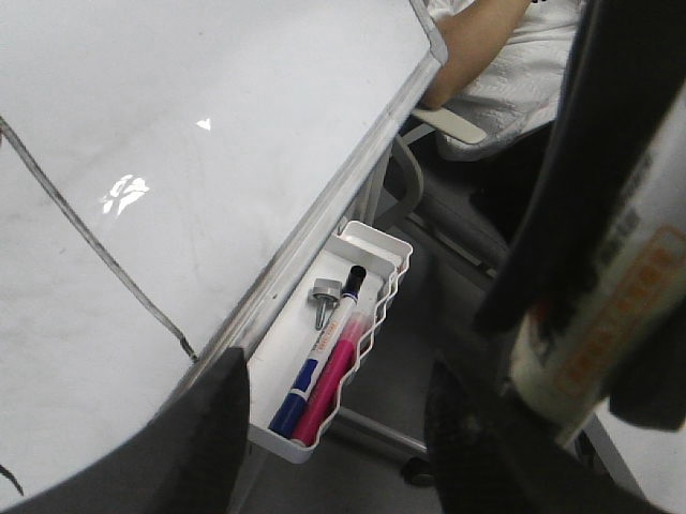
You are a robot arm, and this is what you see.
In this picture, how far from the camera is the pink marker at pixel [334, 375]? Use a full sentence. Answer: Along the camera's viewing axis, the pink marker at pixel [334, 375] is 420 mm out.
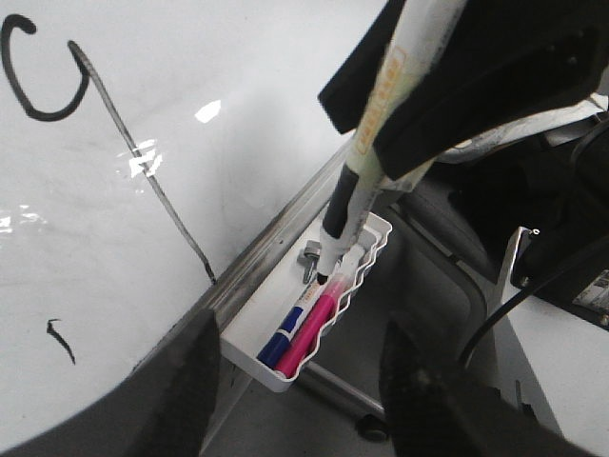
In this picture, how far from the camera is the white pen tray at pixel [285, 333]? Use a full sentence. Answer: Along the camera's viewing axis, the white pen tray at pixel [285, 333] is 413 mm out.
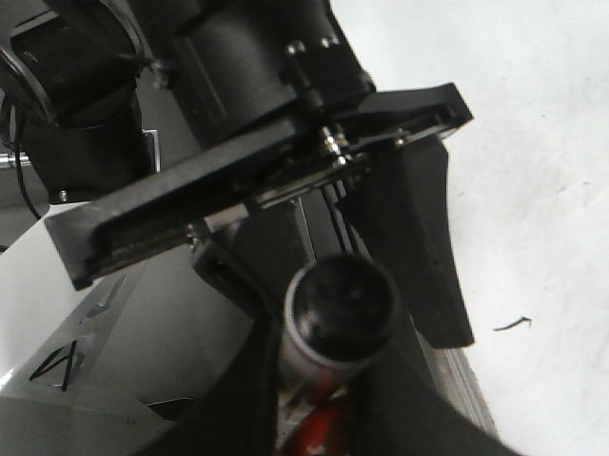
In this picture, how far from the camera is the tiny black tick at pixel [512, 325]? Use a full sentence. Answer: Along the camera's viewing axis, the tiny black tick at pixel [512, 325] is 251 mm out.
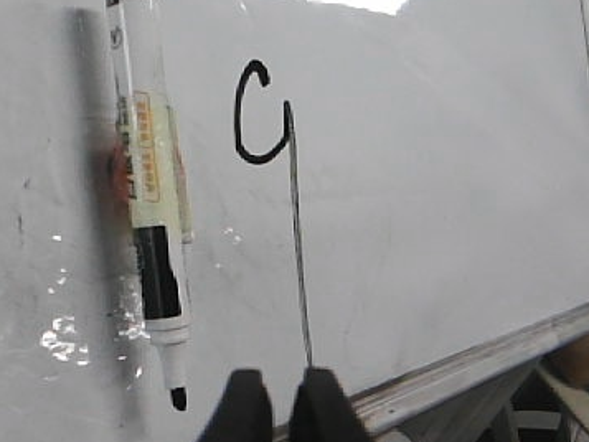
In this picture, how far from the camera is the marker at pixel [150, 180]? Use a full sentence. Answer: Along the camera's viewing axis, the marker at pixel [150, 180] is 248 mm out.
